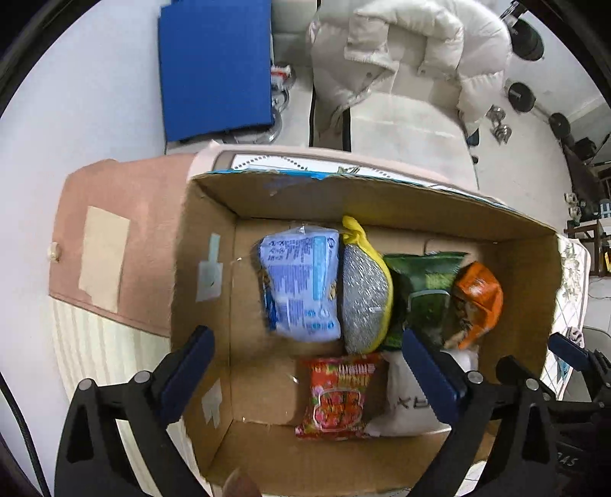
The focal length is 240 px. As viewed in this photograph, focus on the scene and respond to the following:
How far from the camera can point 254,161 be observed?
0.245 meters

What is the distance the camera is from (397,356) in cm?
19.6

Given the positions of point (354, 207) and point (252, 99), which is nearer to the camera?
point (354, 207)

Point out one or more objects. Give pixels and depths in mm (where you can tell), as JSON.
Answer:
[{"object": "orange bag", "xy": [477, 298], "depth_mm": 180}, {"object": "red noodle pack", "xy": [340, 397], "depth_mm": 189}, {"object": "white puffer jacket", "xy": [442, 56]}, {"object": "white pouch", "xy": [409, 405], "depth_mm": 174}, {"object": "green bag", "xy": [427, 291], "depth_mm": 176}, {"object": "light blue pack", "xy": [301, 282], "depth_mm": 188}]

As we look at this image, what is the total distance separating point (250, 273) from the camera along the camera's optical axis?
0.225 meters

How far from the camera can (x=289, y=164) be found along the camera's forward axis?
24.0 centimetres

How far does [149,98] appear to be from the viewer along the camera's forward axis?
1.279 ft

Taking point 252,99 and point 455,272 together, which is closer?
point 455,272

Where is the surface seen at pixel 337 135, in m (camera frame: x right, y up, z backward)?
(0.091, 0.374, -0.632)

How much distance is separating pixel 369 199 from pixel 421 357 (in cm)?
10.6

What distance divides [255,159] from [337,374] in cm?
24.0

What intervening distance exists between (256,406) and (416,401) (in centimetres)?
17.0

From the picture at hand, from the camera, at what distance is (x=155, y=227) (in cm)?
23.5

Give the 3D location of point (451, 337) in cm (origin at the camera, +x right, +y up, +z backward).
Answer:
(15.3, -8.2, -20.4)

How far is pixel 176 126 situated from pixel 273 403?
2.133ft

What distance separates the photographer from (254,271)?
0.225 m

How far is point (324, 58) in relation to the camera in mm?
433

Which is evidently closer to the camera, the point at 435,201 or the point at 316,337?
the point at 435,201
